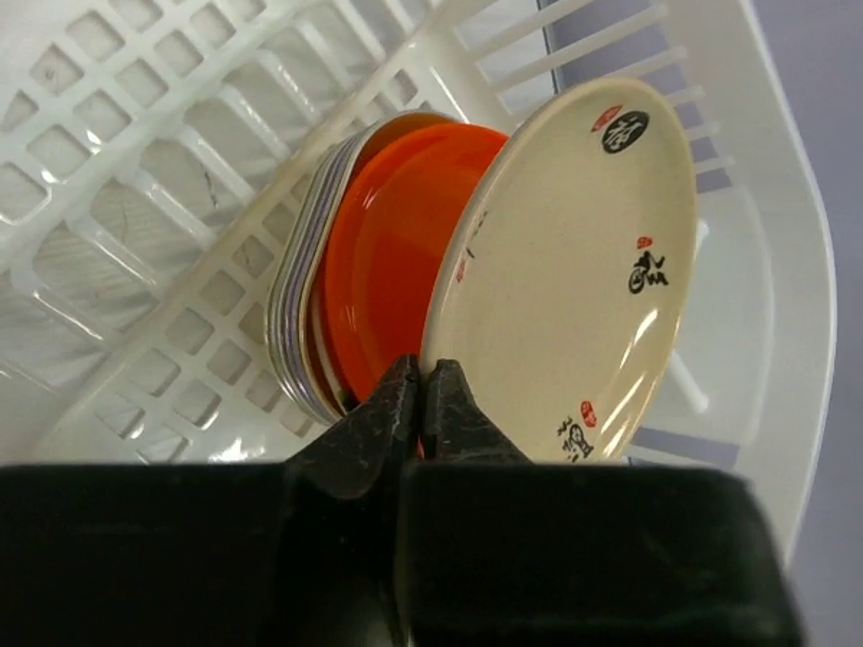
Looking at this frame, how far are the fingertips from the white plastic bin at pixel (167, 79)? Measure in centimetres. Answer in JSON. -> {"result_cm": 17.2}
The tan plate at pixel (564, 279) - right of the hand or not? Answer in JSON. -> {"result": true}
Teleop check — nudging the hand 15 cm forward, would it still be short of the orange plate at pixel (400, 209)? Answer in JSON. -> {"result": false}
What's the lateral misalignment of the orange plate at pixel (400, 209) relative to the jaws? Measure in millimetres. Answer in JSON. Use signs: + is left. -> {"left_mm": 14}
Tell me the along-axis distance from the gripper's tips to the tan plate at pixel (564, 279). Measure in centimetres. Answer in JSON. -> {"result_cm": 5.0}
